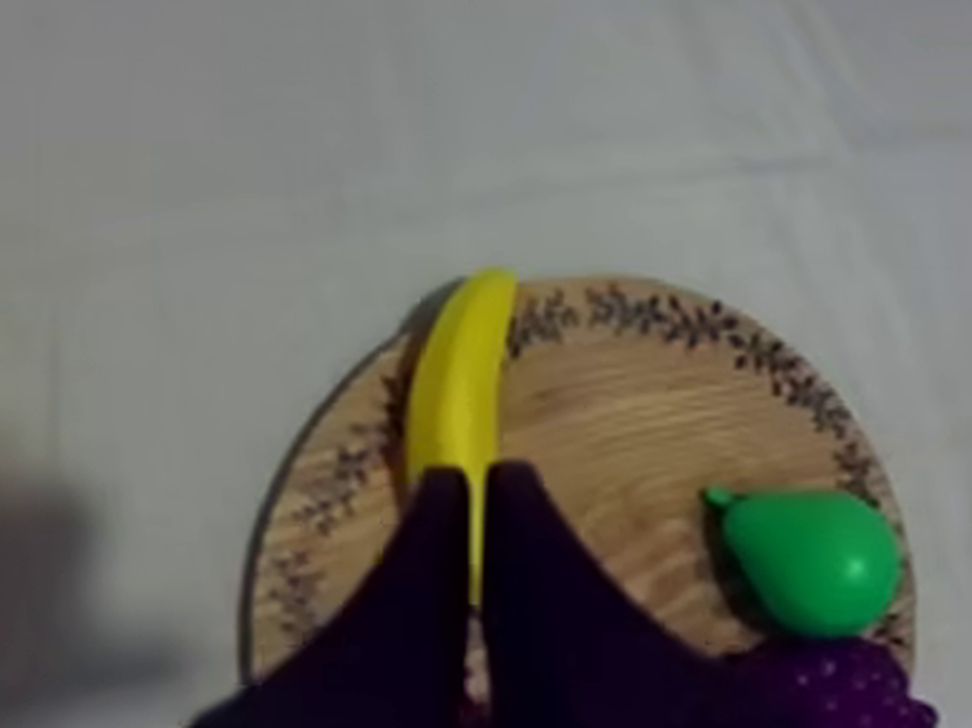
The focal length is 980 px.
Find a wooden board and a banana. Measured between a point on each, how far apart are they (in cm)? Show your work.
Wooden board: pixel (666, 401), depth ~ 45.4 cm
Banana: pixel (449, 409), depth ~ 37.9 cm
Gap in the image plane ~ 10.1 cm
Depth gap = 45.4 - 37.9 = 7.5 cm
Straight-line distance = sqrt(gap in the image plane**2 + depth gap**2) = sqrt(10.1**2 + 7.5**2) = 12.6 cm
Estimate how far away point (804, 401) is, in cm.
47.1
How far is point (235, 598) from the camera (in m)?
0.377
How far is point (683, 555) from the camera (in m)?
0.439
